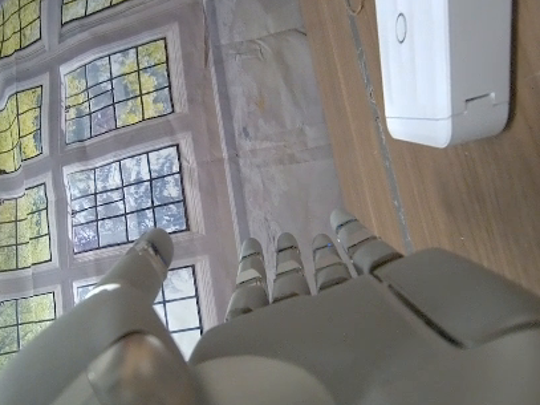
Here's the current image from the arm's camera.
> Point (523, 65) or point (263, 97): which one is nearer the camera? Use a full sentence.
In the comparison between point (523, 65) and point (263, 97), the closer to the camera is point (523, 65).
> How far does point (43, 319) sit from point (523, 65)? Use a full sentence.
The 3D distance between point (523, 65) and point (43, 319) comes to 31.2 inches.
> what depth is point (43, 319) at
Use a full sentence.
The range from the camera to point (43, 319) is 22.8 inches.
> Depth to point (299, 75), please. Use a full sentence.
Judging by eye, point (299, 75) is 23.7 inches from the camera.
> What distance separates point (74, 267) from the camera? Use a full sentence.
The distance between the lens and point (74, 267) is 22.6 inches.
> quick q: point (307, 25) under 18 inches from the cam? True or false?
false
